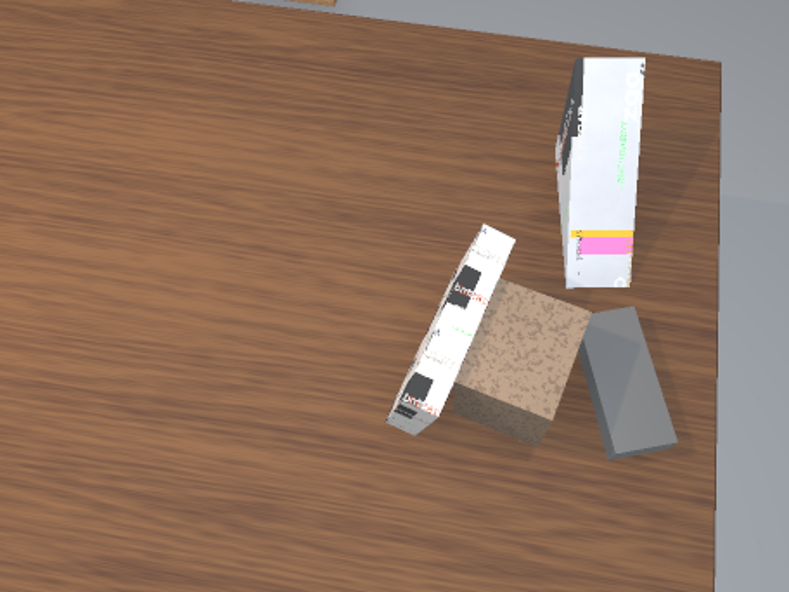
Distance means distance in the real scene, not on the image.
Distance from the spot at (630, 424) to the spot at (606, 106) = 24.0 cm
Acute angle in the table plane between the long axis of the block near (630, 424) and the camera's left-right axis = 82 deg
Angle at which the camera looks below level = 64 deg
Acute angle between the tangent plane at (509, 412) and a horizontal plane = 89 deg
